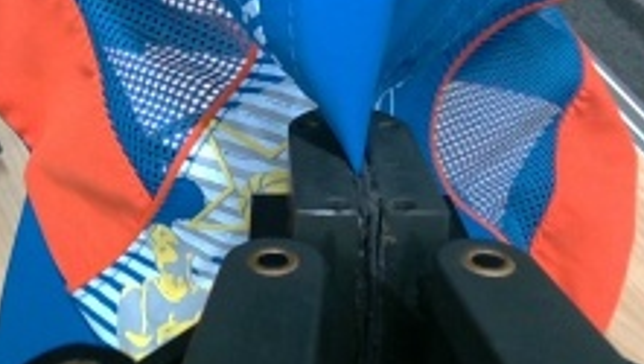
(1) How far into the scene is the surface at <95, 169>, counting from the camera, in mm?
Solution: Somewhere near 134 mm.
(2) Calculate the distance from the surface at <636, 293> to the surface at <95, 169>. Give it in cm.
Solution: My estimate is 39.7 cm.
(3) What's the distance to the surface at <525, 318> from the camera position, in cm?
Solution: About 6.5 cm.
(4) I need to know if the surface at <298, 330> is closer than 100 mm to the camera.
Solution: Yes.
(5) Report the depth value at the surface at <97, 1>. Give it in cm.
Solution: Approximately 13.2 cm.
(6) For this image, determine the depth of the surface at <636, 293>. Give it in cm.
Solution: Looks like 43.1 cm.
